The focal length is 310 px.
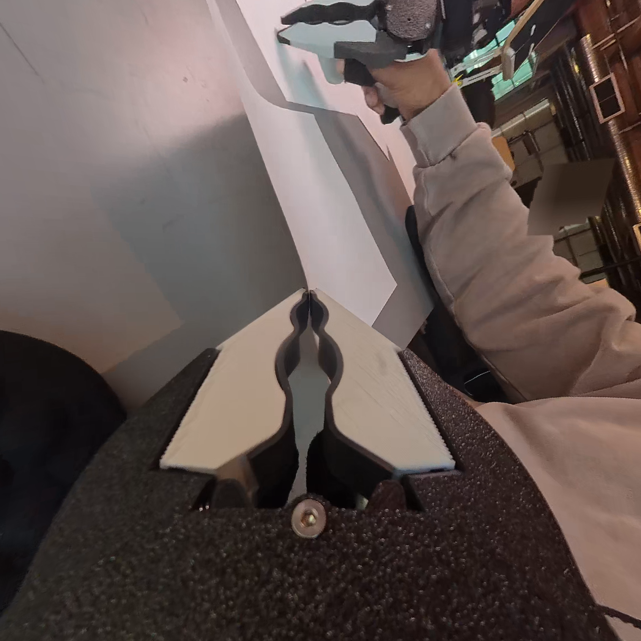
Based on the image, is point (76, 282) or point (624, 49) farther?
point (624, 49)

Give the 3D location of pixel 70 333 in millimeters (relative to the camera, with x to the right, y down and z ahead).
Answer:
(-92, 5, 110)

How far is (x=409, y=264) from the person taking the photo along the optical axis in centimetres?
46.3

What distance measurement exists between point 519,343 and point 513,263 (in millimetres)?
101

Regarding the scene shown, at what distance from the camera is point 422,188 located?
1.347ft

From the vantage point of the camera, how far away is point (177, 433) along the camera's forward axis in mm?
70

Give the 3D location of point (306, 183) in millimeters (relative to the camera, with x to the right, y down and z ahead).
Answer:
(-13, -128, 284)

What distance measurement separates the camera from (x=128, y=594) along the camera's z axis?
42mm

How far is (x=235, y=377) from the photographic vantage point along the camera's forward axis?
0.283ft

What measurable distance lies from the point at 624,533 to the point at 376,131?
0.586 metres

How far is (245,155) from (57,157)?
0.126 meters

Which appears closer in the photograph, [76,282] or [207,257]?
[76,282]

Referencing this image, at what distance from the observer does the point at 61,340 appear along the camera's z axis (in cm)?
10.8

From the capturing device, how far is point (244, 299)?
18.3 centimetres

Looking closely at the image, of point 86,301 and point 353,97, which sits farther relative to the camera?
point 353,97

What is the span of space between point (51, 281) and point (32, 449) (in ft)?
0.203

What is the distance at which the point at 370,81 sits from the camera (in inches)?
13.85
